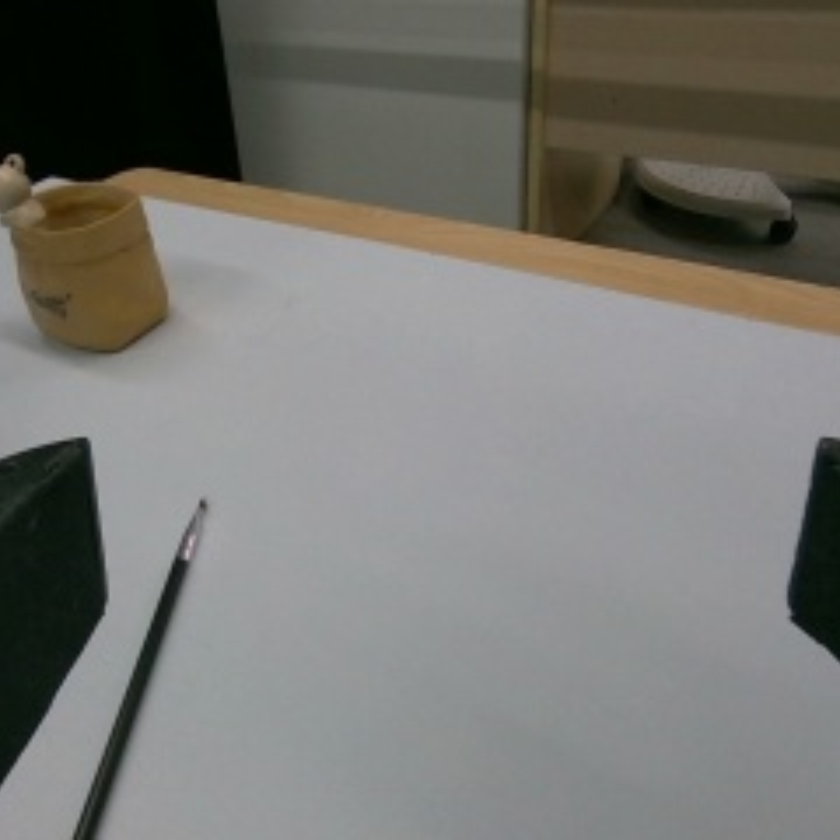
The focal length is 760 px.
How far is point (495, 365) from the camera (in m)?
0.399
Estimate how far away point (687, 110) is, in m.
1.353
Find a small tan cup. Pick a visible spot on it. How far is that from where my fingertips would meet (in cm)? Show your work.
Where the fingertips would meet: at (436, 463), depth ≈ 11.2 cm
Small tan cup: at (92, 281), depth ≈ 41.5 cm
Ahead = object depth - fingertip depth = 41.5 - 11.2 = 30.3 cm
Right of the fingertips ≈ -16.4 cm
Down from the fingertips ≈ -8.2 cm
Total distance = √(ahead² + right² + down²) = √(30.3² + (-16.4)² + (-8.2)²) = 35.4 cm
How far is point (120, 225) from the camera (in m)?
0.410
